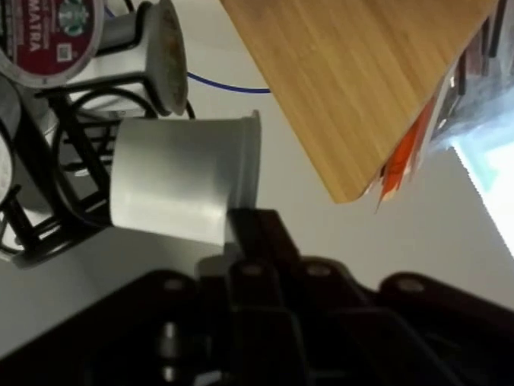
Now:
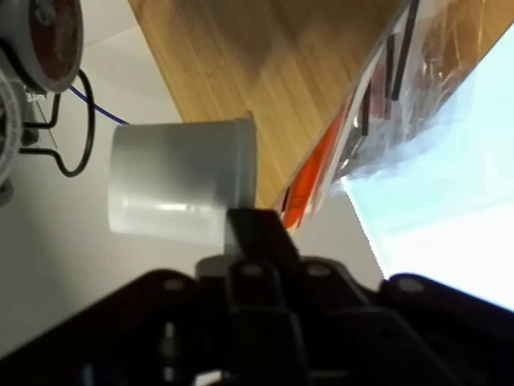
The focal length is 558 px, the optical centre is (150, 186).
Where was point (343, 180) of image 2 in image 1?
[441, 138]
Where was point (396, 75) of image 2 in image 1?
[493, 33]
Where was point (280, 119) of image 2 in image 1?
[377, 99]
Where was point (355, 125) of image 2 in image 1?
[451, 85]
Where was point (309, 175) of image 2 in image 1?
[408, 144]
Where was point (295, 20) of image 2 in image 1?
[387, 9]
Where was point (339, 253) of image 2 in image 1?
[437, 187]
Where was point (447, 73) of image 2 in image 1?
out of view
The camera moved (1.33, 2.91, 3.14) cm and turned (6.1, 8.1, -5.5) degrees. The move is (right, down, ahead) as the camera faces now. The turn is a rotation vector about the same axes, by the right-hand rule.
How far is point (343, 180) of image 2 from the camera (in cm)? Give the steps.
In image 1: (441, 138)
Lens distortion: small
With the camera's turn undone = (441, 138) rotated by (-6.1, -8.1, 5.5) degrees = (347, 221)
Shift in y = 221 - 180 = 41 px
Pixels from centre = 221 - 186 = 35 px
Depth = (focal length × move down - pixels from centre × move ahead) / shift = (558 × 2.91 - 35 × 3.14) / 41 = (1623.78 - 109.9) / 41 = 1513.88 / 41 = 36.9 cm
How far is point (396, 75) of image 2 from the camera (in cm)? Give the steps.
In image 1: (493, 33)
Lens distortion: small
With the camera's turn undone = (493, 33) rotated by (-6.1, -8.1, 5.5) degrees = (396, 131)
Shift in y = 131 - 75 = 56 px
Pixels from centre = 131 - 186 = -55 px
Depth = (focal length × move down - pixels from centre × move ahead) / shift = (558 × 2.91 - (-55) × 3.14) / 56 = (1623.78 - (-172.7)) / 56 = 1796.48 / 56 = 32.1 cm
